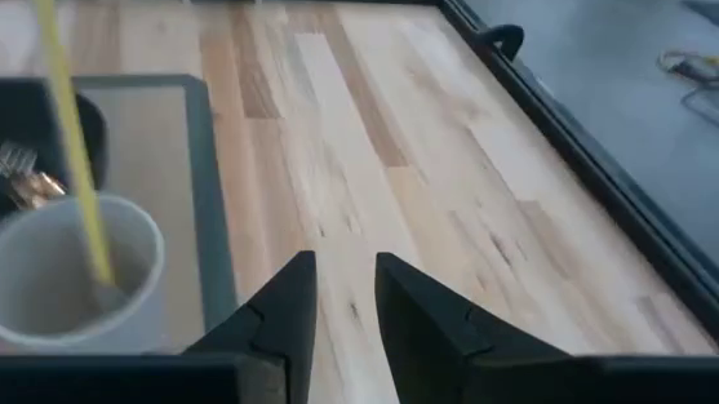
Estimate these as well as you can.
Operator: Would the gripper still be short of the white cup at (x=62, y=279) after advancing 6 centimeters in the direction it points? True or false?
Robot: true
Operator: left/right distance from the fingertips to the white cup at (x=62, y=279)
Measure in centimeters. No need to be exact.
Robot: 15 to the left
